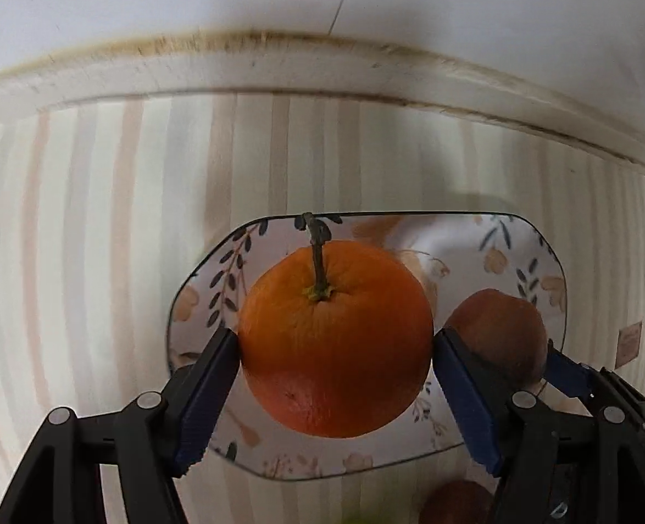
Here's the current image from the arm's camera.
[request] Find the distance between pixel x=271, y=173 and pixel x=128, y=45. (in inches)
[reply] I get 4.8 in.
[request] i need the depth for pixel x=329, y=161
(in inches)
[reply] I'd estimate 8.0 in.
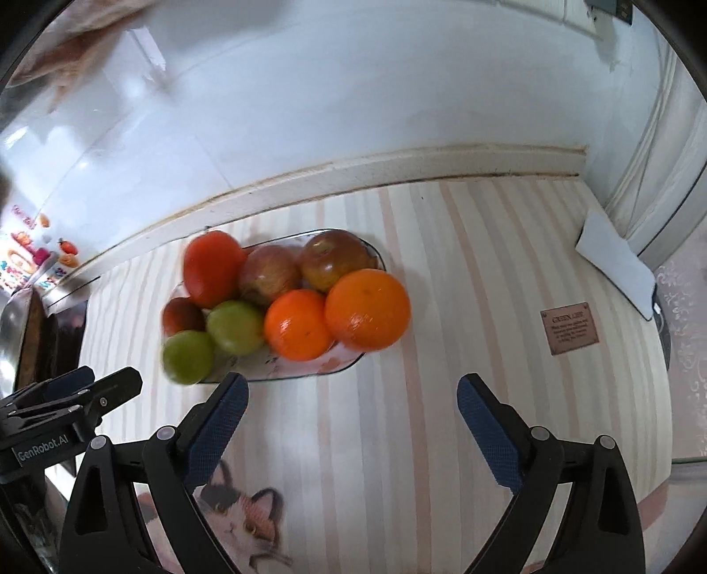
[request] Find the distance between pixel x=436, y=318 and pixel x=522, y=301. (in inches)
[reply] I get 3.8 in.
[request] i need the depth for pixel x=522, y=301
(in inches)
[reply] I'd estimate 9.7 in.
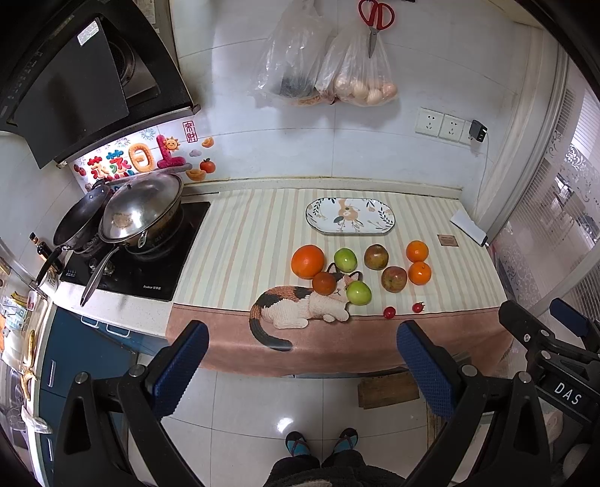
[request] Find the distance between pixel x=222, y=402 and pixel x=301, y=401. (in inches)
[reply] I get 17.2 in.
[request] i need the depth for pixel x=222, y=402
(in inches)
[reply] I'd estimate 40.1 in.
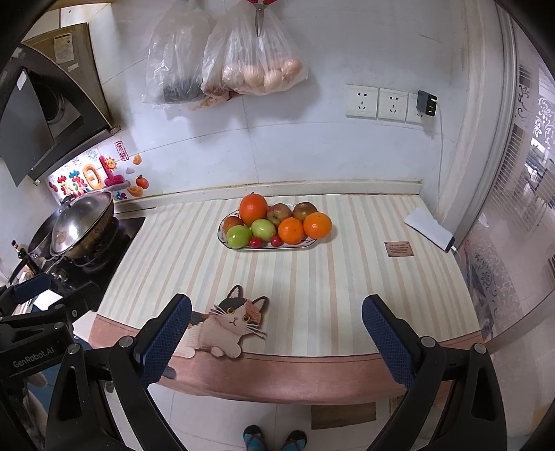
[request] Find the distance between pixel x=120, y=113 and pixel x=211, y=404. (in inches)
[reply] I get 53.7 in.
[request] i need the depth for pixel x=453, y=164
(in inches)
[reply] I'd estimate 17.0 in.
